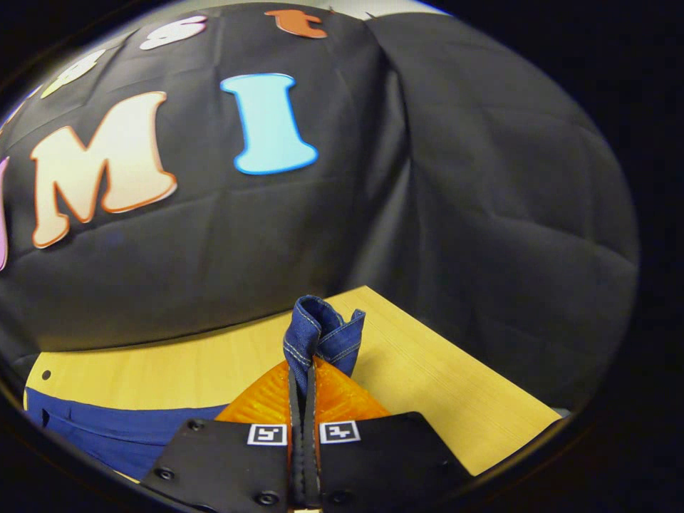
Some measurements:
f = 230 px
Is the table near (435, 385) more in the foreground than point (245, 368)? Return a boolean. true
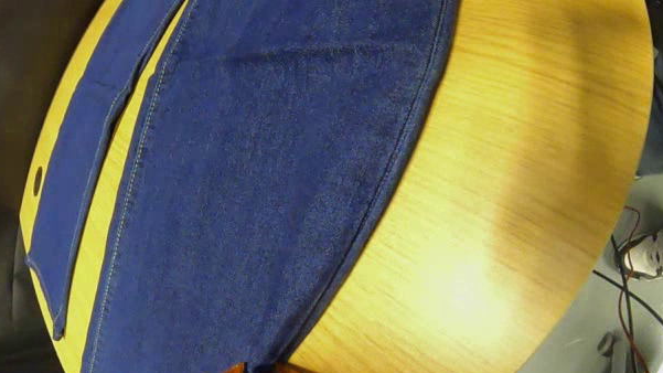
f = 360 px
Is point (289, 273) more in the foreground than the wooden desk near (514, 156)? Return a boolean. false
